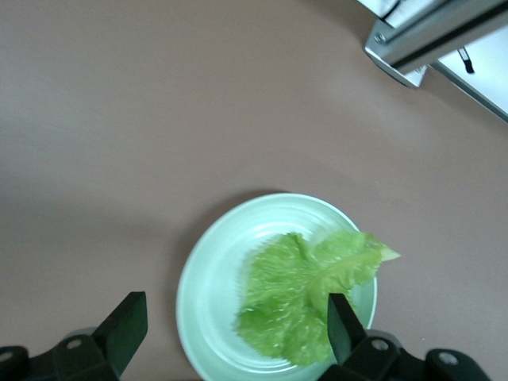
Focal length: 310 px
Prompt: How far must the arm move sideways so the gripper is aligned with the lettuce? Give it in mm. Positive means right.
Response: 58

Prompt: How far must the arm move sideways so the gripper is aligned with the mint plate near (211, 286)? Give it in mm. Use signs: + is right.
Response: -31

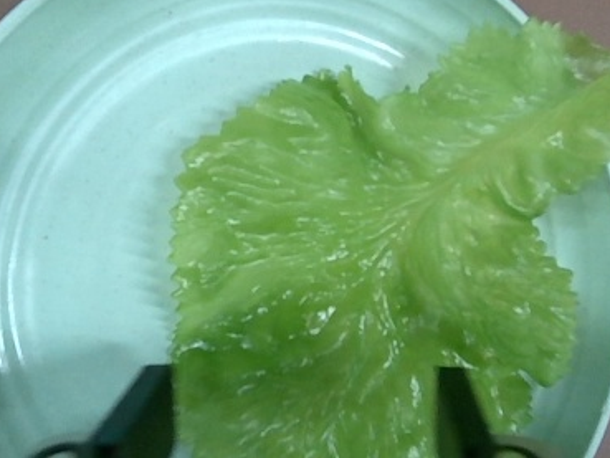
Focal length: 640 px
Prompt: How far must the arm move sideways so the gripper is aligned with the lettuce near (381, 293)? Give it in mm. Positive means right.
Response: 21

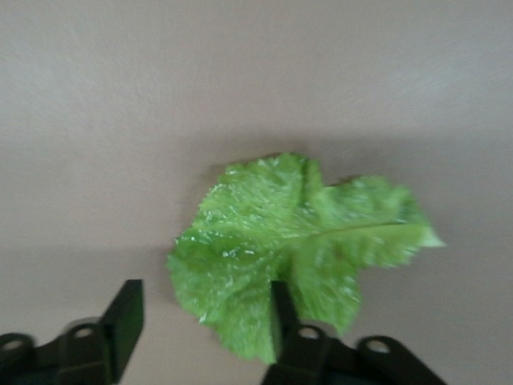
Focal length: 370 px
Prompt: How far must the arm move sideways so the gripper is aligned with the lettuce? Give it in mm. Count right as positive.
Response: 49

